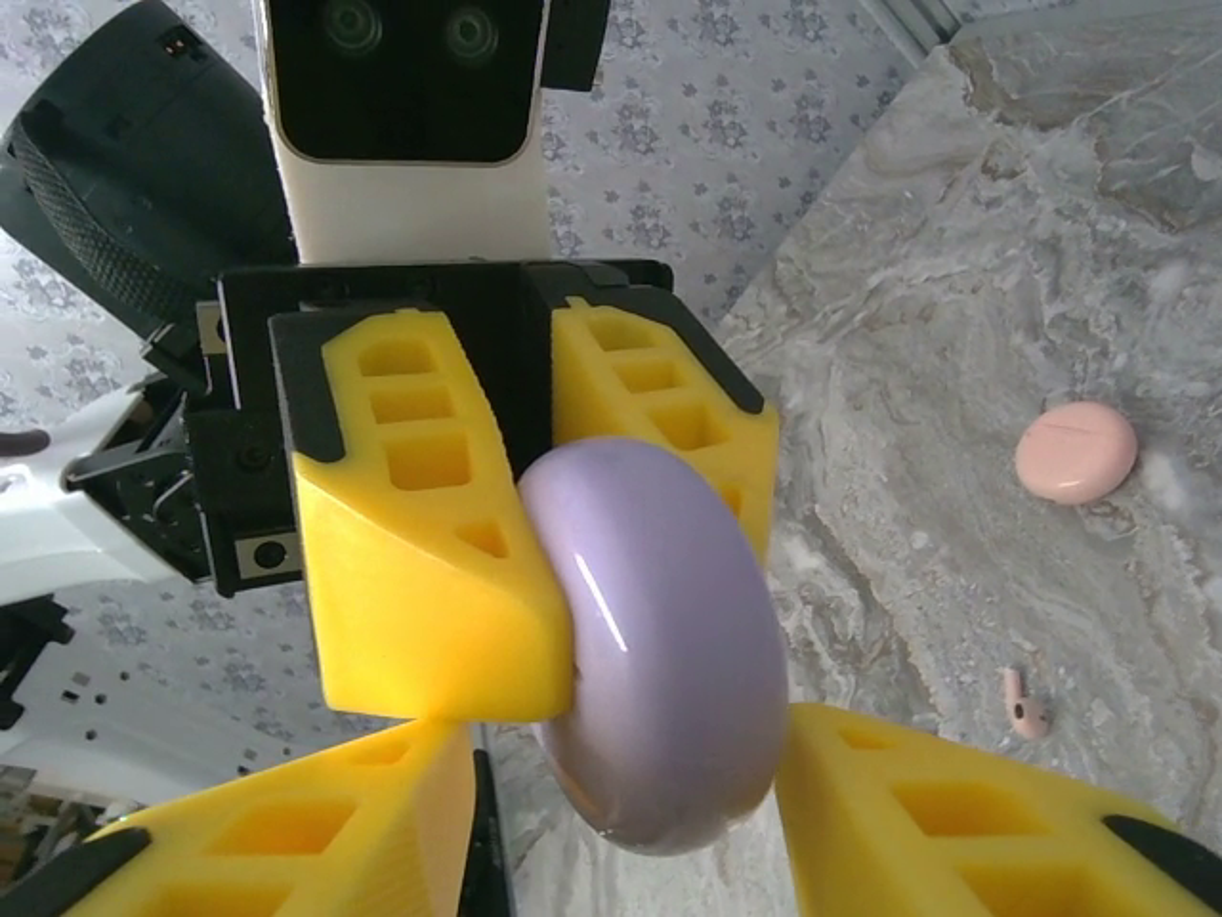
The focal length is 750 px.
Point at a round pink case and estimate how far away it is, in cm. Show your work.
Location: (1075, 451)
Edges: (1075, 402), (1075, 505)
Apparent size = 505 - 402 = 103 px
Actual size ≈ 4.8 cm
Distance = focal length · actual size / apparent size = 750 · 4.8 / 103 = 35.0 cm
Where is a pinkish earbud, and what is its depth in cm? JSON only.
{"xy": [1026, 703], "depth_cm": 29.8}
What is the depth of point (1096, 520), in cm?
32.7
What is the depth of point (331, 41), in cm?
10.9
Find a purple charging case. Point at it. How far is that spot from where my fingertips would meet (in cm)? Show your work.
Where the fingertips would meet: pixel (621, 741), depth ≈ 9.3 cm
Purple charging case: pixel (650, 640), depth ≈ 7.1 cm
Forward = object depth - fingertip depth = 7.1 - 9.3 = -2.2 cm
Right of the fingertips ≈ 0.2 cm
Down from the fingertips ≈ -1.8 cm
Total distance = √(forward² + right² + down²) = √((-2.2)² + 0.2² + (-1.8)²) = 2.8 cm
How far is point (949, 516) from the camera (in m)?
0.390
